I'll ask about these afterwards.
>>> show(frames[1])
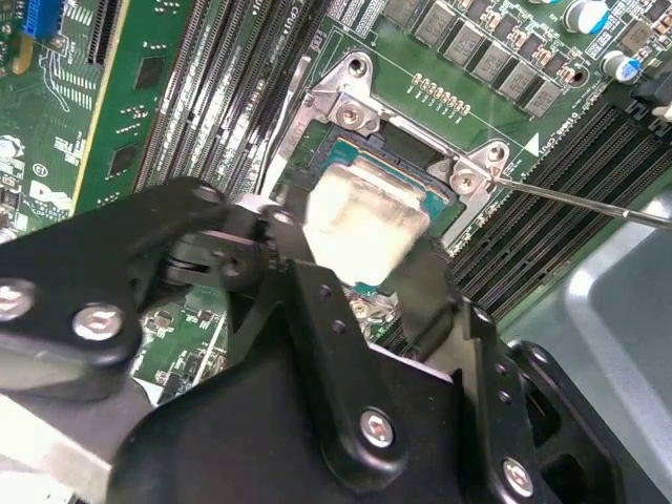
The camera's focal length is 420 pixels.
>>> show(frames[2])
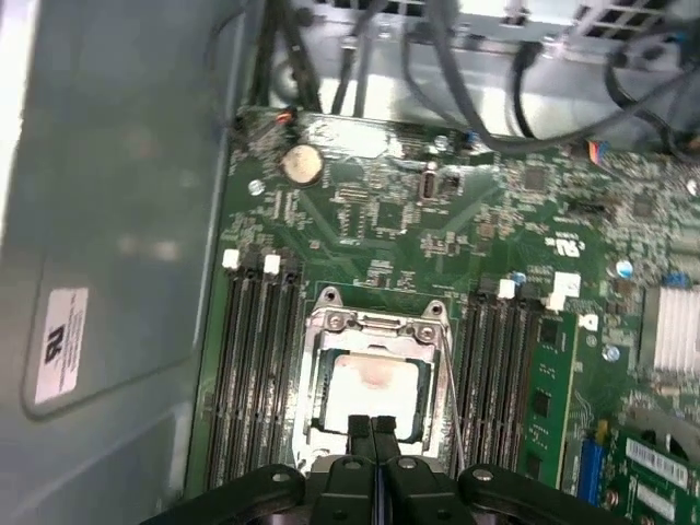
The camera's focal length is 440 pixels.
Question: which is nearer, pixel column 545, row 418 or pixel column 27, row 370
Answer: Pixel column 27, row 370.

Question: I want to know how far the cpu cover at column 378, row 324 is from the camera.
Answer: Roughly 220 mm.

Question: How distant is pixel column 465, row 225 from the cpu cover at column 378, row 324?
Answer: Roughly 69 mm.

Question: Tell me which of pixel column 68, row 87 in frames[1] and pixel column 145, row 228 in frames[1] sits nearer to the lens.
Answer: Pixel column 145, row 228 in frames[1].

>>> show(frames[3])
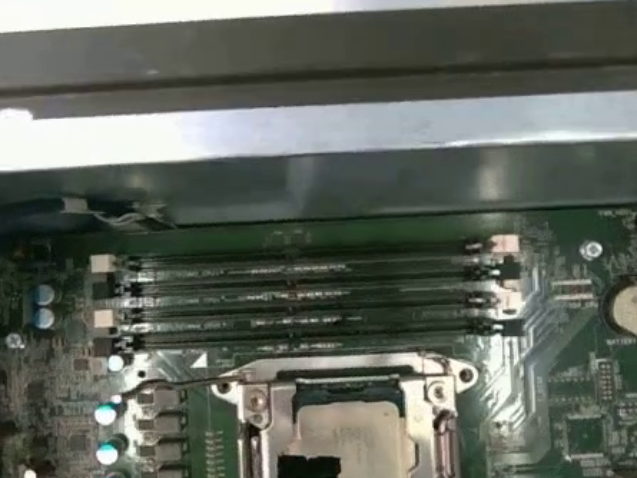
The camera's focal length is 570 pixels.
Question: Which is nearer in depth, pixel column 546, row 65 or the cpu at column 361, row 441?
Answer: Pixel column 546, row 65.

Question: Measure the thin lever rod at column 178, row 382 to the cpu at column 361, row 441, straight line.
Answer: Roughly 73 mm.

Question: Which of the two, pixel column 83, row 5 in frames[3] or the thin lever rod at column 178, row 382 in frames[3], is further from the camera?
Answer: Pixel column 83, row 5 in frames[3].

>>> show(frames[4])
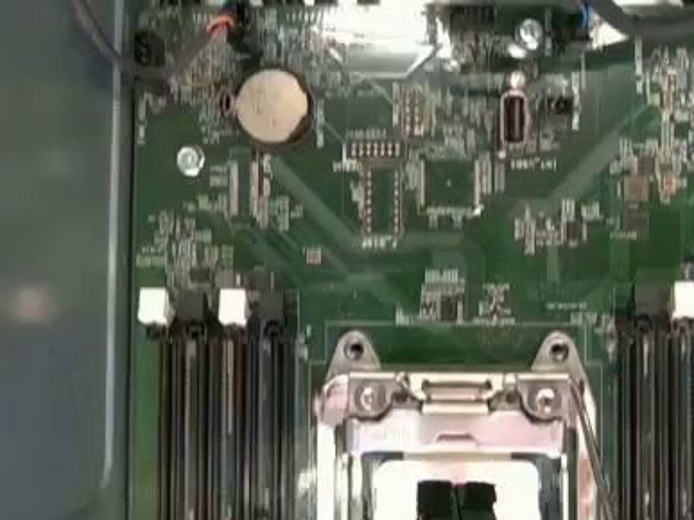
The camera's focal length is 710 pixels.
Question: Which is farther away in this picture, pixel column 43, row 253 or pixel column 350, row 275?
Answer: Pixel column 350, row 275.

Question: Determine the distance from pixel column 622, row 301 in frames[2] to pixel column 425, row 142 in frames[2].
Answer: Roughly 133 mm.

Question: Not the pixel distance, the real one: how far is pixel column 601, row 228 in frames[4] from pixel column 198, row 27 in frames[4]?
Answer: Roughly 126 mm.

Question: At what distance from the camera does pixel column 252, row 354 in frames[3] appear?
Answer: Roughly 218 mm.

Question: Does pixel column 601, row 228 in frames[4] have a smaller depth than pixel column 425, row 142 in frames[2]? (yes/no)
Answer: Yes.

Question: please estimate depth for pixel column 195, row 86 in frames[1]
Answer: Roughly 131 mm.

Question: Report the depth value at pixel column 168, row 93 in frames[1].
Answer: Roughly 131 mm.

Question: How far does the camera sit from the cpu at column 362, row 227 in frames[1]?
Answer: Roughly 148 mm.

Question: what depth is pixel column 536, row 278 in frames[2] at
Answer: Roughly 226 mm.

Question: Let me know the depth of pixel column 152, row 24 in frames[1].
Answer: Roughly 103 mm.

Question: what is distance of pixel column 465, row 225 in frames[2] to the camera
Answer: Roughly 227 mm.

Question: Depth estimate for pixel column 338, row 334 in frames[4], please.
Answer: Roughly 197 mm.

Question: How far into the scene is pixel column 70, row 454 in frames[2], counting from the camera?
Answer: Roughly 128 mm.

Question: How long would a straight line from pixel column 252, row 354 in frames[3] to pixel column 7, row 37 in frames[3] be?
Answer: Roughly 163 mm.

